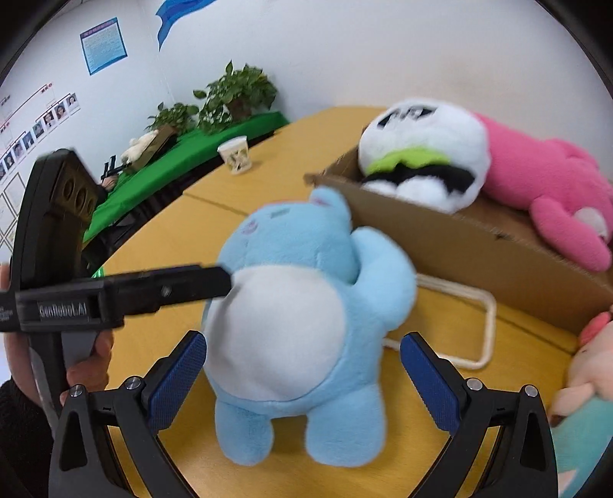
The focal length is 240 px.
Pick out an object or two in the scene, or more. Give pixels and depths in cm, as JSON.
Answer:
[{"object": "box", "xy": [479, 245], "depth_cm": 14.8}, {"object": "bear", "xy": [299, 326], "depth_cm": 12.2}]

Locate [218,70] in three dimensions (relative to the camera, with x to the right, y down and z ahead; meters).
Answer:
(-0.542, -1.241, 1.052)

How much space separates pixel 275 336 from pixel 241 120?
1271 millimetres

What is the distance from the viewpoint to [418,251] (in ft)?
0.643

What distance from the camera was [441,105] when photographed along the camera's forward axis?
16.8cm

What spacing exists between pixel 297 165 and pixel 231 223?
19.4cm

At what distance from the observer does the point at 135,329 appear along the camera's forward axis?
26.2cm

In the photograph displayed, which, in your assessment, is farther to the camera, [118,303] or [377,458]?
[377,458]

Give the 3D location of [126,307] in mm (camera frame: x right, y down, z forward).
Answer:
(-76, 18, 79)

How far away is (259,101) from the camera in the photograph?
96.0 centimetres

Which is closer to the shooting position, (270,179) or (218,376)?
(218,376)

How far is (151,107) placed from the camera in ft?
4.811

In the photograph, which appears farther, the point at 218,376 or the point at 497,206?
the point at 497,206

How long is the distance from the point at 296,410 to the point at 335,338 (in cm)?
5.0

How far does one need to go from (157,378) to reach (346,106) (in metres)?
1.076

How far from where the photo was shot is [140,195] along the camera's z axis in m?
0.755

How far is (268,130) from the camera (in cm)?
108.2

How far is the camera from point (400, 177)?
19.0 centimetres
